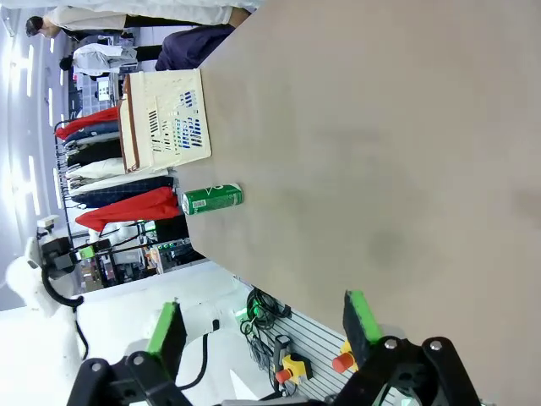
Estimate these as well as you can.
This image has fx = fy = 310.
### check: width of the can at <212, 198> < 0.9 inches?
Nope

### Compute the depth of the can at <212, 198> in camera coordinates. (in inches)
25.4 inches

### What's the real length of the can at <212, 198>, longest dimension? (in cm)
14.1 centimetres

